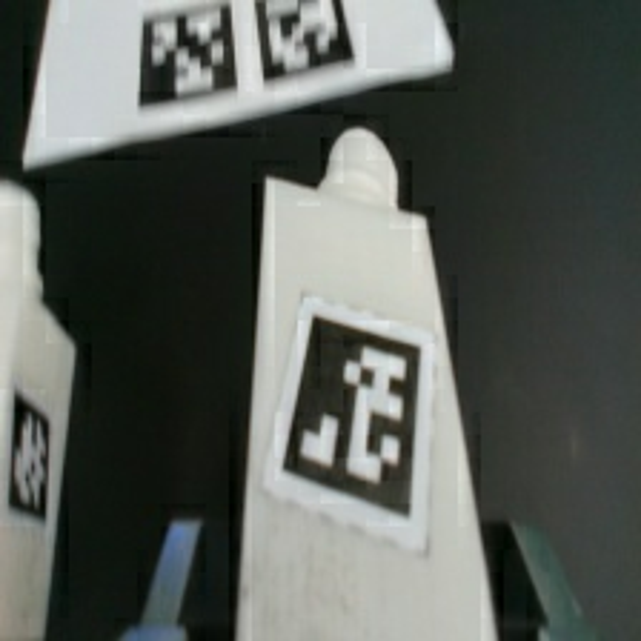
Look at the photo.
How much depth separates the surface at (93, 582) from the surface at (104, 281)?
A: 2.6 cm
B: 4.4 cm

B: 4.4 cm

How far away does the surface at (519, 47) sit from the point where this was shot?
A: 46.3 cm
B: 171.4 cm
C: 89.0 cm
D: 24.0 cm

D: 24.0 cm

From the camera, how far is the surface at (144, 293)?
A: 18.2 cm
B: 32.4 cm
C: 5.8 cm
D: 10.3 cm

A: 18.2 cm

Can you tell how far the surface at (113, 387) is from the camera?
A: 8.5 cm
B: 32.5 cm
C: 16.7 cm
D: 63.4 cm

C: 16.7 cm

